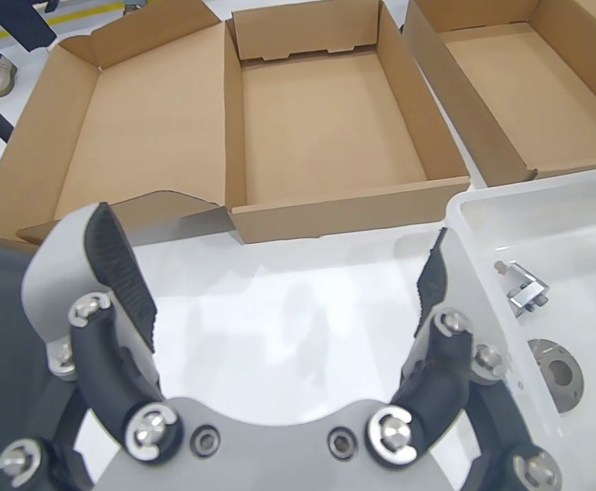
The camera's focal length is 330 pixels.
How far into the scene is the surface at [378, 166], counting from the camera?
37.9 cm.

How far into the scene is the surface at [562, 338], counting from the camera?
30.3 cm.

How far into the scene is the surface at [362, 485], counting from the camera?
6.0 cm.

